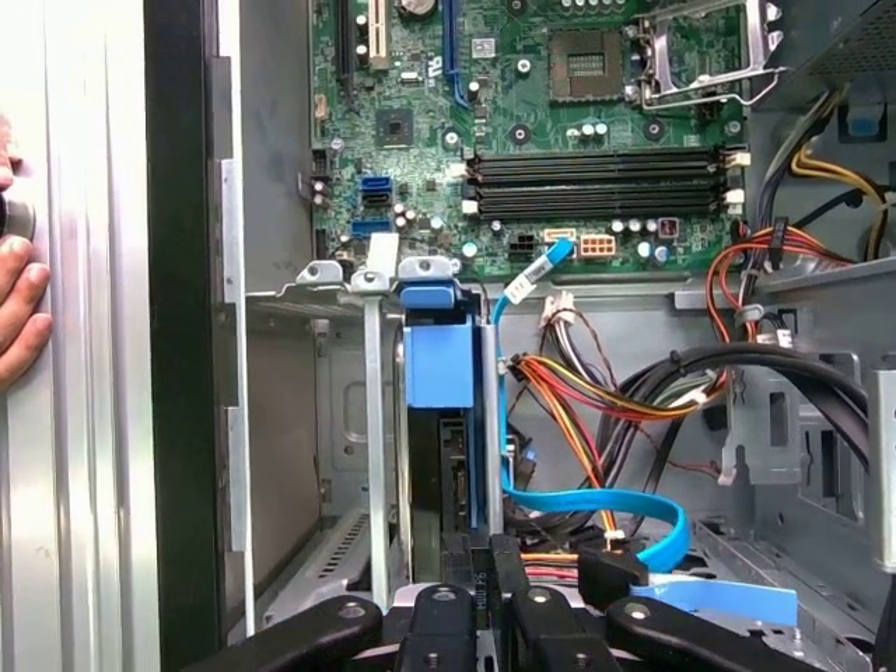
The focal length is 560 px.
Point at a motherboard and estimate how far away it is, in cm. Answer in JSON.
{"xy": [486, 132], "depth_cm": 32.0}
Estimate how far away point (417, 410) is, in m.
0.184
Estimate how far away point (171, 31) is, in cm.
16.7
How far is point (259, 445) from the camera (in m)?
0.240
